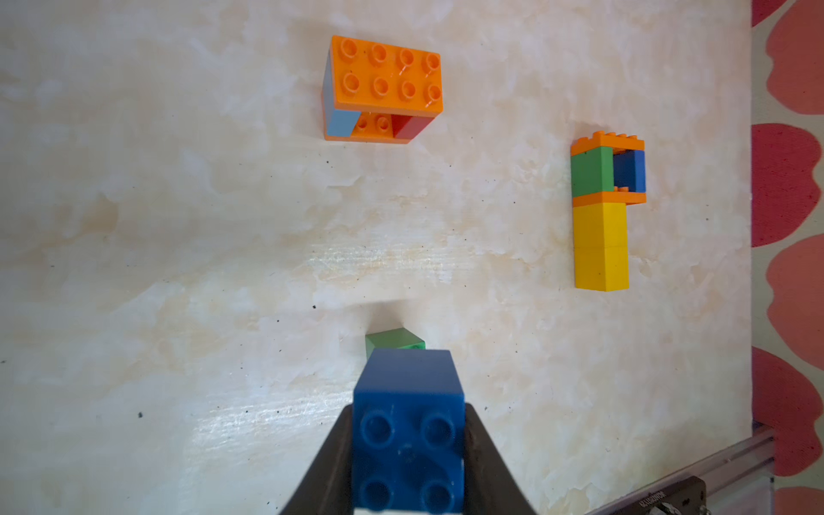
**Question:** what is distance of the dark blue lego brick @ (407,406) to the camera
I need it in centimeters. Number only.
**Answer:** 7.8

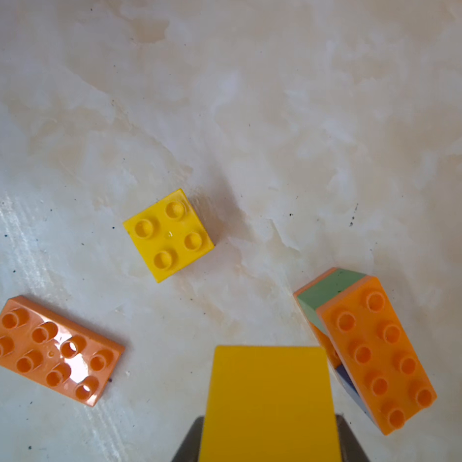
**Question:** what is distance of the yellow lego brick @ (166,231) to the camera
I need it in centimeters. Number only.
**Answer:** 15.8

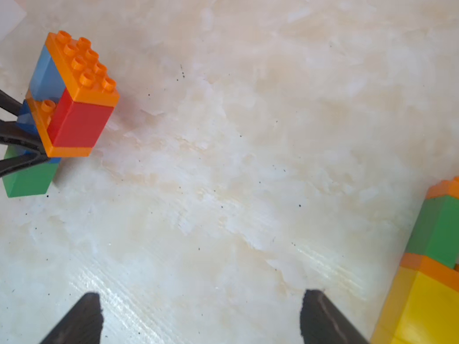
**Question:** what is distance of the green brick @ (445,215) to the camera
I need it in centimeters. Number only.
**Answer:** 18.7

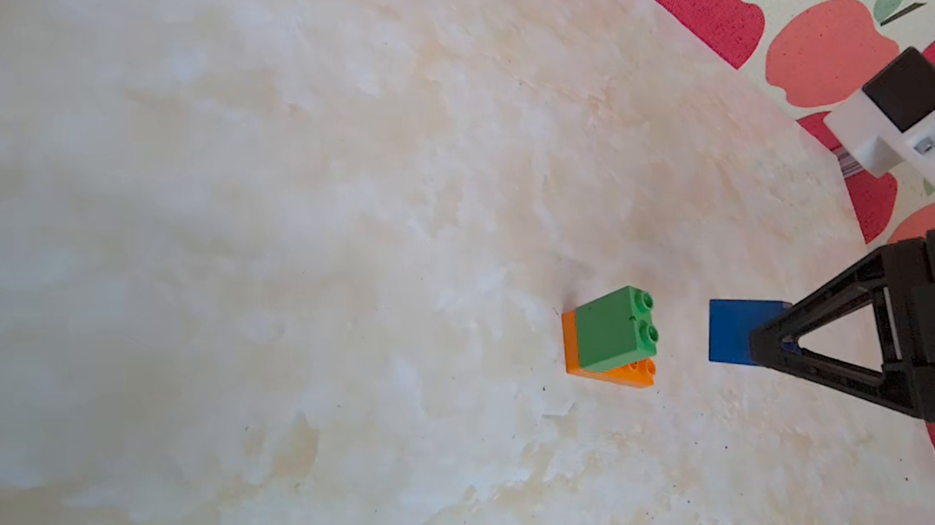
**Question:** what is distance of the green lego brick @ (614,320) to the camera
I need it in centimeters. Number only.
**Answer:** 29.5

